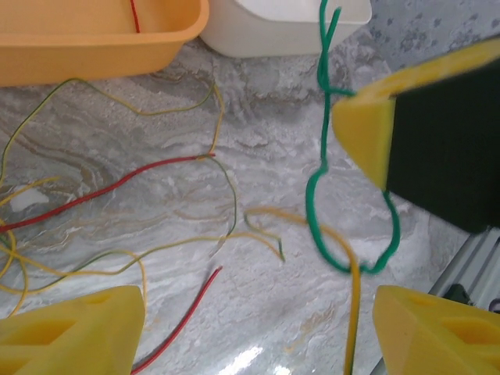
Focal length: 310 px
What is the two-direction offset between the gripper axis and the orange tray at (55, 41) (centimetres)? Round it.
Answer: 12 cm left and 7 cm up, roughly.
Distance the end effector must still advance to draw even with the orange tray (centimetres)? Round it.
Answer: Around 13 cm to go.
